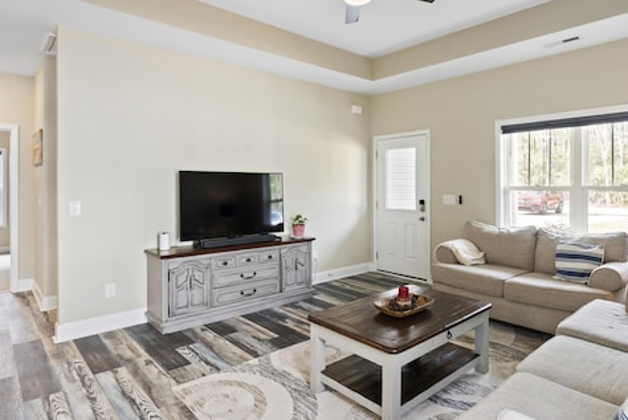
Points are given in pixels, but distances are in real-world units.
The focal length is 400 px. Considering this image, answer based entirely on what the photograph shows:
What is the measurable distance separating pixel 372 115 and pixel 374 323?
164 inches

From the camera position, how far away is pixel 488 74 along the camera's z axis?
4561 millimetres

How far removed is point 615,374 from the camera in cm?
187

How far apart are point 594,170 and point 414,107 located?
2.33 m

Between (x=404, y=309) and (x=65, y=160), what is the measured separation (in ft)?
10.3

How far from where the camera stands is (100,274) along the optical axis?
12.8 feet

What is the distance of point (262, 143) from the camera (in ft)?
16.1

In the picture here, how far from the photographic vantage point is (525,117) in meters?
4.27

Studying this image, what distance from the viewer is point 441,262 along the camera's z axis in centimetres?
432

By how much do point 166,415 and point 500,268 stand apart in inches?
128

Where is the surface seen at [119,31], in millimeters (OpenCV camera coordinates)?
(-1729, -1610, 3657)

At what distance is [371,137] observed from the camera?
6045 millimetres

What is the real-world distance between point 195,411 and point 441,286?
272 cm

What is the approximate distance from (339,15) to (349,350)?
3125 mm

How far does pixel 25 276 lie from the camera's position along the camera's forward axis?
5.35 metres

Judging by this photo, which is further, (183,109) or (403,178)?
(403,178)

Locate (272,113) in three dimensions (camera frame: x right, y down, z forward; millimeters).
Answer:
(-504, -1202, 4960)

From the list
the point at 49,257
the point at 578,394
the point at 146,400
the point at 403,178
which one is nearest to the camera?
the point at 578,394

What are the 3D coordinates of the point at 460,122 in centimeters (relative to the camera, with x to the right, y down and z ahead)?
(185, -110, 488)

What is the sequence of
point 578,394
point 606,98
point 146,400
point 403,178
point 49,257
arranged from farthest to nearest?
point 403,178, point 49,257, point 606,98, point 146,400, point 578,394

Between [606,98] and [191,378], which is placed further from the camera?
[606,98]

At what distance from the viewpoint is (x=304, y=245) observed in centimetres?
481
